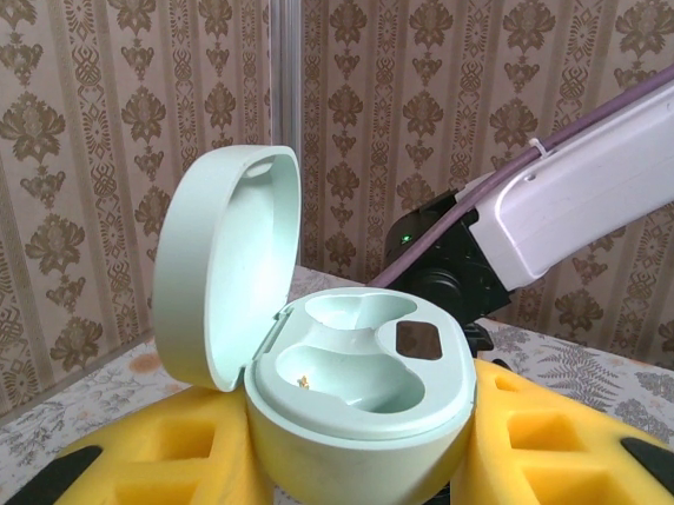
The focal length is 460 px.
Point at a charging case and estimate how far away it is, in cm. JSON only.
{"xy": [355, 374], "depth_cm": 8.8}
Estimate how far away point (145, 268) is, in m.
0.654
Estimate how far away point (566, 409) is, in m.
0.075
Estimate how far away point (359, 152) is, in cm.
80.8
